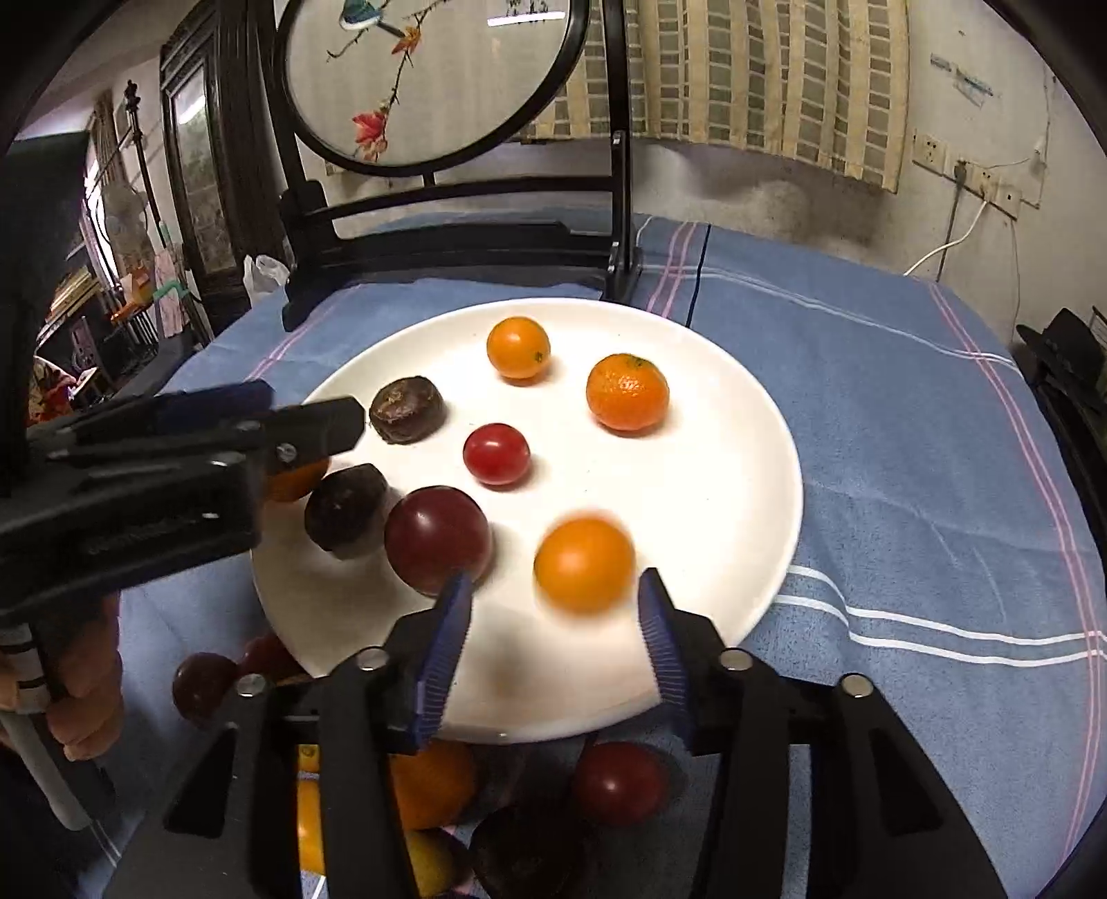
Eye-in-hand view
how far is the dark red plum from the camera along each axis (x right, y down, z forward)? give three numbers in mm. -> (-42, 24, 143)
